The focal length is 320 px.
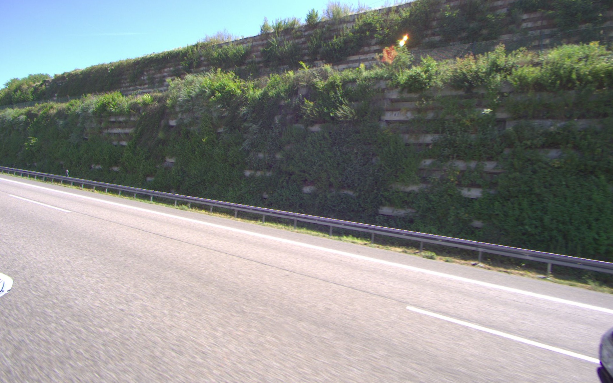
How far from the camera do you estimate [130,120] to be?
101 feet

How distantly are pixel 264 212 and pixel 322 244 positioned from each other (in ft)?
18.8

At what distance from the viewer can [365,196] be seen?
648 inches

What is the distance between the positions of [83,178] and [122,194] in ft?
31.2

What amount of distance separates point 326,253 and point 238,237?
3000 millimetres

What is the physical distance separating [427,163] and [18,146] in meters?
52.9

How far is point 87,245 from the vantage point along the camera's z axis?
6.58 meters

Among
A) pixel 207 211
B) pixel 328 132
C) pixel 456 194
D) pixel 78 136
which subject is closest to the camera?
pixel 456 194

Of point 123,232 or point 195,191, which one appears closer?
point 123,232

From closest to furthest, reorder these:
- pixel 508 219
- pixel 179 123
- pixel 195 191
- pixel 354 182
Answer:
pixel 508 219 < pixel 354 182 < pixel 195 191 < pixel 179 123

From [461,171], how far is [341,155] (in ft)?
20.2

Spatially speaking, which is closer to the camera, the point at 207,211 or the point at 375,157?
the point at 375,157

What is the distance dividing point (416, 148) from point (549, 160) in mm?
5441

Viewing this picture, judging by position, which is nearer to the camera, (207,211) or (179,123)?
(207,211)

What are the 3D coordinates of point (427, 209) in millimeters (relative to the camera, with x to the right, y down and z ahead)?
(5636, 415, 14879)

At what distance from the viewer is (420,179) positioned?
15352 millimetres

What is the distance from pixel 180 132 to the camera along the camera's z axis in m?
25.2

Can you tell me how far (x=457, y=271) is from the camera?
9241 millimetres

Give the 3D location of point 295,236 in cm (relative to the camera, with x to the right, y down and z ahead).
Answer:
(-50, 142, 1264)

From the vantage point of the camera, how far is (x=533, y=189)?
42.2 feet

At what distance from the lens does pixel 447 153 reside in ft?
48.3

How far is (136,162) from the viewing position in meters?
27.4

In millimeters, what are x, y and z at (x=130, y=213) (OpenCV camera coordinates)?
(-7749, 543, 13787)
